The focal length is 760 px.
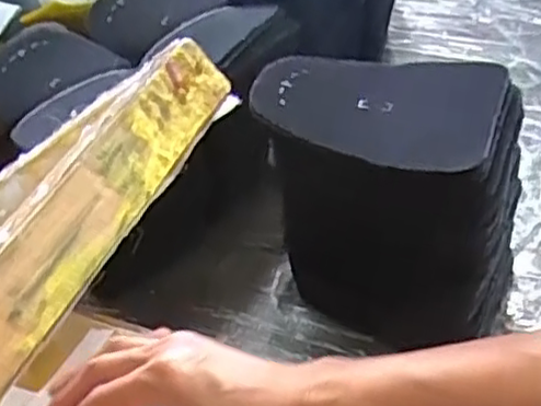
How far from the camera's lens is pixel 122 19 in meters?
0.594

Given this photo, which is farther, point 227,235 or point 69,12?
point 69,12

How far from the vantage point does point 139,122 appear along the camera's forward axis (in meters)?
0.289

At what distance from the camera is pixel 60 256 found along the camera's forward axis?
249 mm

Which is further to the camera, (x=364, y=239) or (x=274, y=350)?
(x=274, y=350)

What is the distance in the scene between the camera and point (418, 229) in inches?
18.06

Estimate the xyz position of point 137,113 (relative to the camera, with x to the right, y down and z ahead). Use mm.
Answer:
(-51, -34, 289)

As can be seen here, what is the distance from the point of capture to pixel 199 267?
1.955ft

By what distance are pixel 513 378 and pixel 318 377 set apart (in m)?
0.091

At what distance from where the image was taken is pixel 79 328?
497 mm

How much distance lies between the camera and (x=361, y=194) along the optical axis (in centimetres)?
45.3

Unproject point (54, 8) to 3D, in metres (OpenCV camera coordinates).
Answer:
(-0.206, -0.185, 0.718)

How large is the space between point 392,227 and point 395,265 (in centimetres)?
3.5

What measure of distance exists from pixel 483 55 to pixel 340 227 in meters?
0.381

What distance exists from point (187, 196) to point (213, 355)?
0.237 metres

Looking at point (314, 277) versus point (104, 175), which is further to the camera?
point (314, 277)

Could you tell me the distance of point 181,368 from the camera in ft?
1.175

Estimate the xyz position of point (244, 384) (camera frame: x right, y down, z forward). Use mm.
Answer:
(-12, 88, 364)

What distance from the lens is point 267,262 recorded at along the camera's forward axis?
58.5 cm

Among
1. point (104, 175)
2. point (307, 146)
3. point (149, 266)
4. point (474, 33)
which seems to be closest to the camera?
point (104, 175)

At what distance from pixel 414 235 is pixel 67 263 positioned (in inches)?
10.39

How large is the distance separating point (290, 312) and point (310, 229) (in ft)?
0.274

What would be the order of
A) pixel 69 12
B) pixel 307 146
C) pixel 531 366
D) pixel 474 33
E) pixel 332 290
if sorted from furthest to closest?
1. pixel 474 33
2. pixel 69 12
3. pixel 332 290
4. pixel 307 146
5. pixel 531 366
